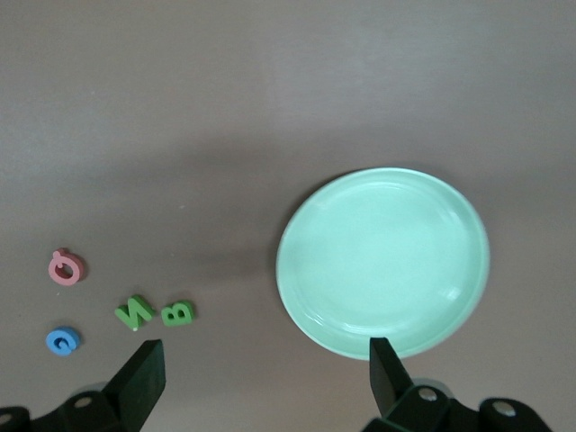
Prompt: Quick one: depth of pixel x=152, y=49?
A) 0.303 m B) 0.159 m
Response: A

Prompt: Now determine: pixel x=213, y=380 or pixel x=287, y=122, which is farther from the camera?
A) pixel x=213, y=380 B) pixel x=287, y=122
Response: A

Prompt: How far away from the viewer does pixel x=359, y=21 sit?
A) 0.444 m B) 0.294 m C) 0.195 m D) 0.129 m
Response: B

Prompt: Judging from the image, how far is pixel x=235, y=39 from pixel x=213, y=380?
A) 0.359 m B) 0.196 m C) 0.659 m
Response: A

